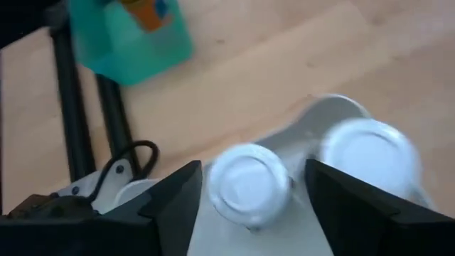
[INFO] the white-lidded jar at (249, 185) est. width: 5 cm
[INFO] camera-to-white-lidded jar at (249, 185) distance: 13 cm
